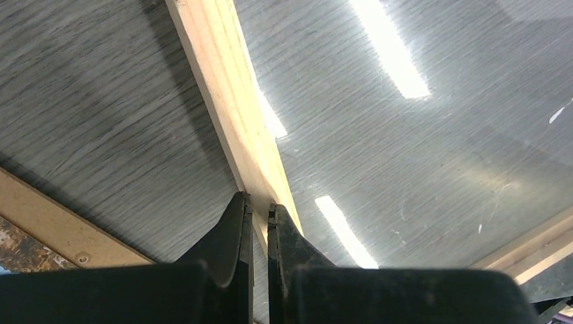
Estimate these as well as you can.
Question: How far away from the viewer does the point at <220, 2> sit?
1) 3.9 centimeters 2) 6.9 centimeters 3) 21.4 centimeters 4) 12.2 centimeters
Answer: 4

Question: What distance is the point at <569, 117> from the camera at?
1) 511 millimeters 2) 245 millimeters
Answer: 2

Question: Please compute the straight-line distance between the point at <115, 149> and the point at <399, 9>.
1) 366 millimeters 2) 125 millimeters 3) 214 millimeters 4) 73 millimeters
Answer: 2

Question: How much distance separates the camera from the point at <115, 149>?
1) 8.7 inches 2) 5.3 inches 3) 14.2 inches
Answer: 2

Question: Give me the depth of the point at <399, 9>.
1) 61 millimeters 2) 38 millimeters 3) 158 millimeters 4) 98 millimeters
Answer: 3

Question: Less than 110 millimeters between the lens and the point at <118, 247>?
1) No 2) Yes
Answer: 1

